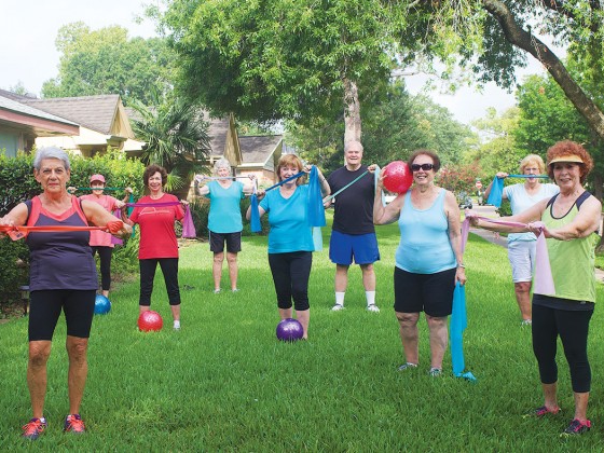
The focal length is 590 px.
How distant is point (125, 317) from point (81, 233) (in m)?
4.17

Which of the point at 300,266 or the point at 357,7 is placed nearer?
the point at 300,266

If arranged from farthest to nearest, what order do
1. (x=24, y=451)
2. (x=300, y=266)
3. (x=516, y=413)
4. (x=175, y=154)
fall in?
(x=175, y=154)
(x=300, y=266)
(x=516, y=413)
(x=24, y=451)

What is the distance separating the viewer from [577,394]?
4033 mm

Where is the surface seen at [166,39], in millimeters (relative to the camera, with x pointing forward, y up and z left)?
(24485, 7744, 5602)

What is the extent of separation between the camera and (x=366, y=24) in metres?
15.9

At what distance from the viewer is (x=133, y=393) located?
4.81 m

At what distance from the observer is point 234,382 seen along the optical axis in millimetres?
5077

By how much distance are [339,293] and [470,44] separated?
29.7 feet

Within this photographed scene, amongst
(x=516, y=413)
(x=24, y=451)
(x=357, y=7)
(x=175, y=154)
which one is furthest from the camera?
(x=175, y=154)

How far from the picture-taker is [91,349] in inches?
243

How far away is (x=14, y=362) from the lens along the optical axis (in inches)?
225

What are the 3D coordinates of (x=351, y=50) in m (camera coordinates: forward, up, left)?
(15.95, 4.73, -1.31)

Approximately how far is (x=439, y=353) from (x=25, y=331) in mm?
4971

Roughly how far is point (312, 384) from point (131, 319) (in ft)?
11.8

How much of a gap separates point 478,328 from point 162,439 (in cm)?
444

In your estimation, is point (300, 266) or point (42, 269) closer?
point (42, 269)

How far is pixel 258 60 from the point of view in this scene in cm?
1753

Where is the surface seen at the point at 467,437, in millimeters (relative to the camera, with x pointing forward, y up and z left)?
(3977, -1405, -1102)

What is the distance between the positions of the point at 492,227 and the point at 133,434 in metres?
2.91

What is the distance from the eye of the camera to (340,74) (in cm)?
1712

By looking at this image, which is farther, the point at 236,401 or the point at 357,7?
the point at 357,7

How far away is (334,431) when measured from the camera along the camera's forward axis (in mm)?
3991
